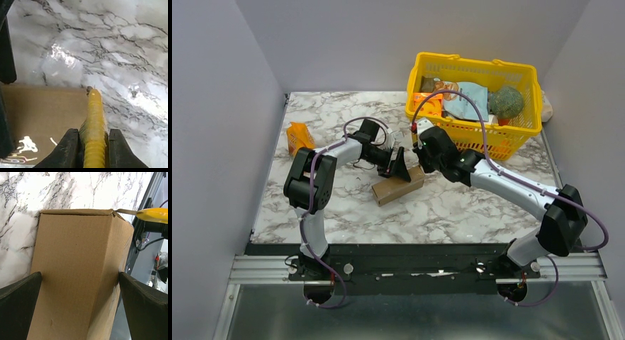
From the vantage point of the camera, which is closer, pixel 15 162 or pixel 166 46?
pixel 15 162

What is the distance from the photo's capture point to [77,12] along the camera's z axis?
0.307 m

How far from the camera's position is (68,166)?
98 millimetres

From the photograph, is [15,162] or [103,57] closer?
[15,162]

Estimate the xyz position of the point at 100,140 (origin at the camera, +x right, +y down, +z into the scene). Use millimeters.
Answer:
(7, 24, 126)

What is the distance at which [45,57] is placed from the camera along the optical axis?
30.6cm

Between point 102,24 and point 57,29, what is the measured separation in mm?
46

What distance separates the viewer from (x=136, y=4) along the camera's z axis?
0.307 m

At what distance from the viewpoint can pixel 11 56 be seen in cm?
26.4

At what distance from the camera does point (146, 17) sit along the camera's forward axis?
0.307m

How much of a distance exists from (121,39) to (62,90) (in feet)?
0.259

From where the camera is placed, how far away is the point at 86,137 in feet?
0.430

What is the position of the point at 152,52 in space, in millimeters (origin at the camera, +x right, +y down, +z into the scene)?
(70, -32, 306)

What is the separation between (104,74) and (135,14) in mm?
69

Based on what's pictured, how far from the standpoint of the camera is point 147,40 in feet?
1.004

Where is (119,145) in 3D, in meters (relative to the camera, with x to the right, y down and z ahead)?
(0.014, 0.025, 0.120)

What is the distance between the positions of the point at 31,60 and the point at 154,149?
6.04 inches

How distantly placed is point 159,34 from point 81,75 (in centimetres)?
9.0

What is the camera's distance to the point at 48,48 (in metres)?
0.306
